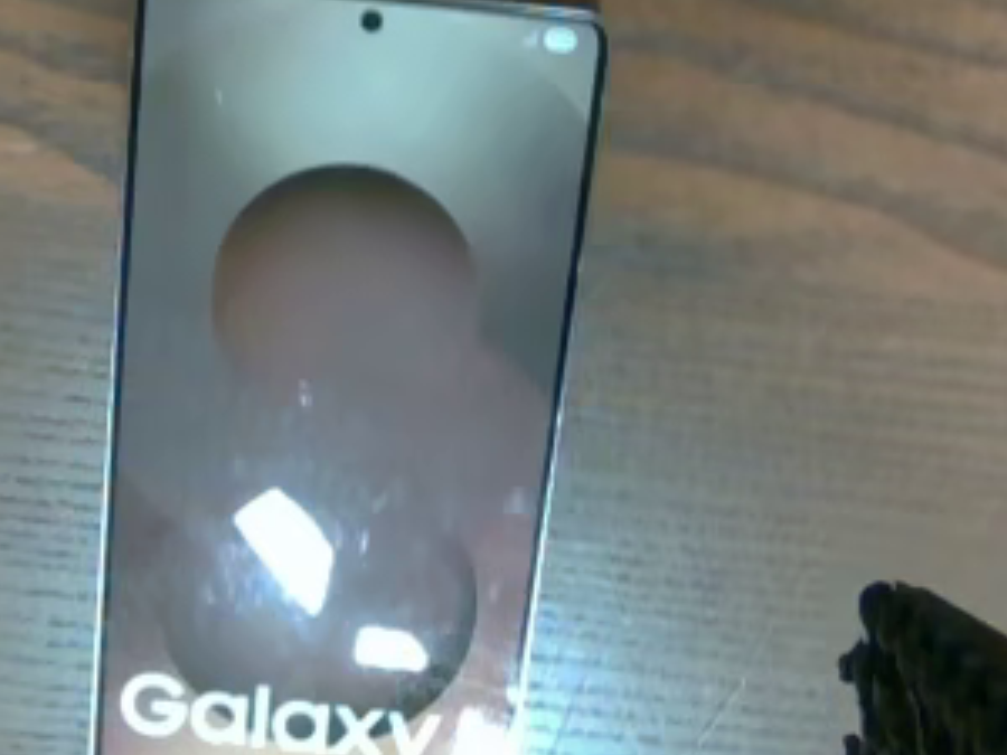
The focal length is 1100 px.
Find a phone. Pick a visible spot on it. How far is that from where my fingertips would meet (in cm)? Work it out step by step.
Where the fingertips would meet: at (395, 646), depth ≈ 9.5 cm
Phone: at (364, 135), depth ≈ 18.1 cm
Forward = object depth - fingertip depth = 18.1 - 9.5 = 8.6 cm
Right of the fingertips ≈ -0.6 cm
Down from the fingertips ≈ -5.4 cm
Distance = √(forward² + right² + down²) = √(8.6² + (-0.6)² + (-5.4)²) = 10.2 cm
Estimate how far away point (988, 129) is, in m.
0.19
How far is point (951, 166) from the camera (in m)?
0.19
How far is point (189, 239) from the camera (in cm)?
18.3
